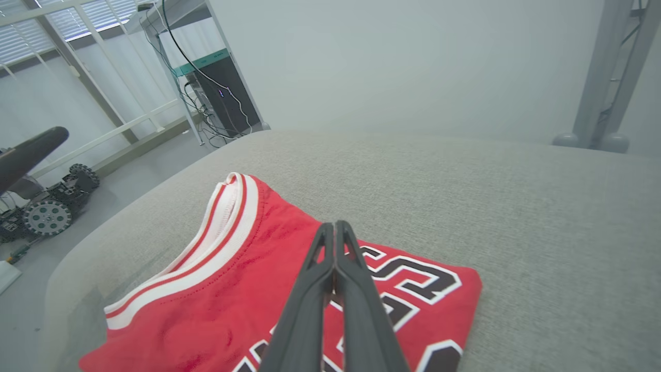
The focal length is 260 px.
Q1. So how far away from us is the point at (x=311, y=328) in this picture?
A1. 0.06 m

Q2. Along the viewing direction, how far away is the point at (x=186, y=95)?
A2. 1.66 m

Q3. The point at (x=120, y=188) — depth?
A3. 1.55 m

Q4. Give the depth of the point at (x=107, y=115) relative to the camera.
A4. 1.91 m

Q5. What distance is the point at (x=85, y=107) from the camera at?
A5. 1.81 m

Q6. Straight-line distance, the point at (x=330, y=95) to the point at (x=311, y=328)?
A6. 0.77 m

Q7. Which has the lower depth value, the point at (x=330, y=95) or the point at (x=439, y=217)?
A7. the point at (x=439, y=217)

